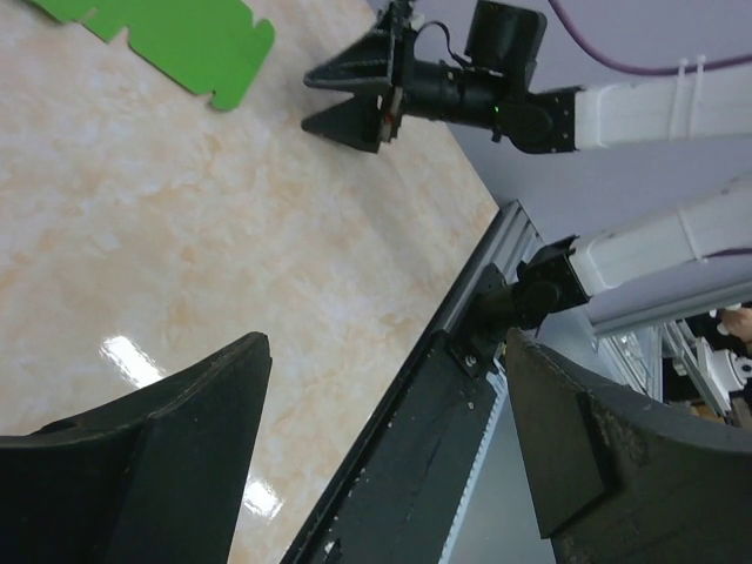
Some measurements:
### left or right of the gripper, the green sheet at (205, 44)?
left

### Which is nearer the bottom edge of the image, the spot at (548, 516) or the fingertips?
the spot at (548, 516)

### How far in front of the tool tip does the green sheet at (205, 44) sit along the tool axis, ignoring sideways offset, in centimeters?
36.5

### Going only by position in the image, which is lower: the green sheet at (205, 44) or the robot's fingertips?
the robot's fingertips

